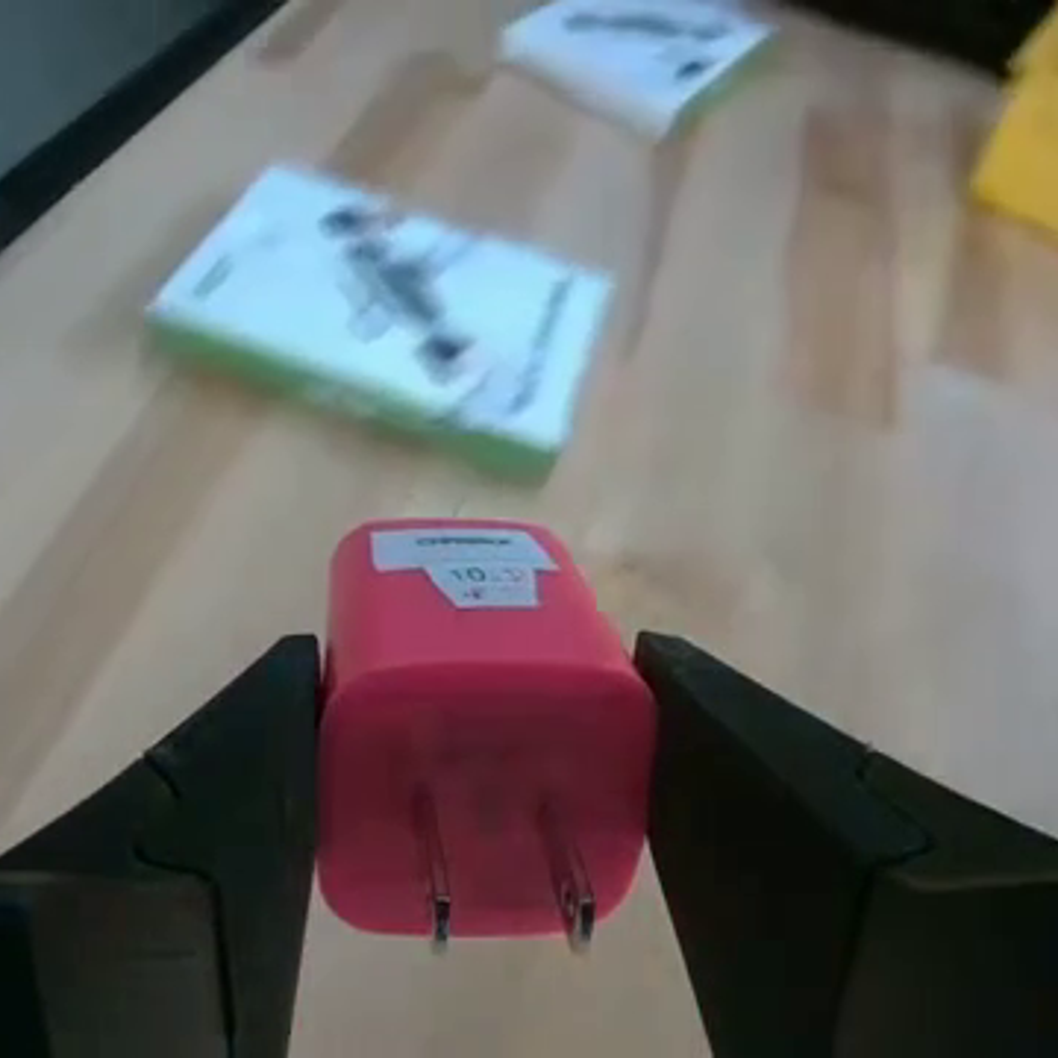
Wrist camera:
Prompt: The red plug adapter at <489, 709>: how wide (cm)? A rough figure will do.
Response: 3 cm

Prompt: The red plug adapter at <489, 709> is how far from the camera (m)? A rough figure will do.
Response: 0.09 m

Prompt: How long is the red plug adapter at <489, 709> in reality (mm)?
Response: 47 mm

